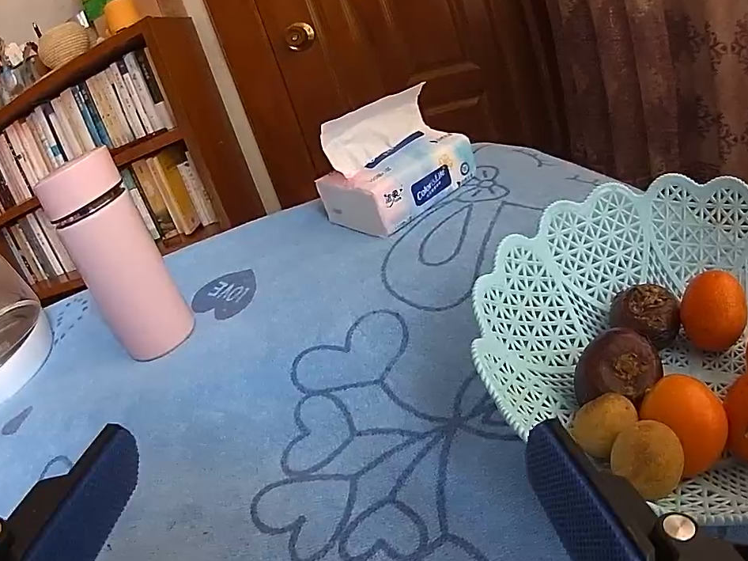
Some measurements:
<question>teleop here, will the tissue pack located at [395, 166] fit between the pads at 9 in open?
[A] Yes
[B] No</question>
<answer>[A] Yes</answer>
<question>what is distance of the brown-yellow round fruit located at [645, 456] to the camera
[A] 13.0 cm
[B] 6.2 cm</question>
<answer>[A] 13.0 cm</answer>
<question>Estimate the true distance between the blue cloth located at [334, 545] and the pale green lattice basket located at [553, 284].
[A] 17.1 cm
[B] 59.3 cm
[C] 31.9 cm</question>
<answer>[A] 17.1 cm</answer>
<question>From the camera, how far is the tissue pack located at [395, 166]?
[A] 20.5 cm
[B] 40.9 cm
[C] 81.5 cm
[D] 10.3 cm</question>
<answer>[B] 40.9 cm</answer>
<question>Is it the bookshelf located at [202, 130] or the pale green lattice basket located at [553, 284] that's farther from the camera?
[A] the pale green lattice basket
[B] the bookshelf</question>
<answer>[B] the bookshelf</answer>
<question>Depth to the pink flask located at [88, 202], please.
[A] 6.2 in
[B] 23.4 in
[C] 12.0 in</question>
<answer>[C] 12.0 in</answer>
